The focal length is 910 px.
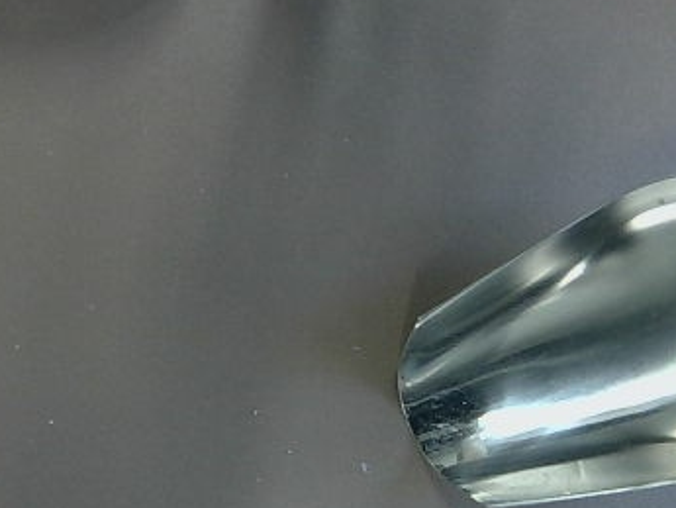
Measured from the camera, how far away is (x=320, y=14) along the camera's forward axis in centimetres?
34.9

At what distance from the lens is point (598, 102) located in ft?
1.149

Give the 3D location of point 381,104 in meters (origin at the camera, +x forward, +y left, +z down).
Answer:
(0.345, -0.016, -0.055)

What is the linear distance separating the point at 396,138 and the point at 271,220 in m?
0.056

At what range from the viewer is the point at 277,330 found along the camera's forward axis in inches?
13.00

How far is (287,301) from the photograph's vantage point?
33.2cm

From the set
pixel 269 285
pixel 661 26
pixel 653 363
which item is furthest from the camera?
pixel 661 26

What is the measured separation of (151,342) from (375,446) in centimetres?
9.0

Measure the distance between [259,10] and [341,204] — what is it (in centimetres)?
8.1

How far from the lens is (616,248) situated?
313 mm

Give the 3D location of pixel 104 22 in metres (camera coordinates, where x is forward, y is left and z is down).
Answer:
(0.344, 0.089, -0.088)

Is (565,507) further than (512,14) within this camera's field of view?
No

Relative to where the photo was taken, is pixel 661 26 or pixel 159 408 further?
pixel 661 26

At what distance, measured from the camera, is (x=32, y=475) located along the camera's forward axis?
316mm

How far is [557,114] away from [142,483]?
204mm

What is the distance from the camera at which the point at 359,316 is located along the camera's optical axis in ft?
1.092

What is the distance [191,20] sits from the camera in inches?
13.62

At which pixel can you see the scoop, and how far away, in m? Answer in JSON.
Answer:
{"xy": [639, 342], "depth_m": 0.312}
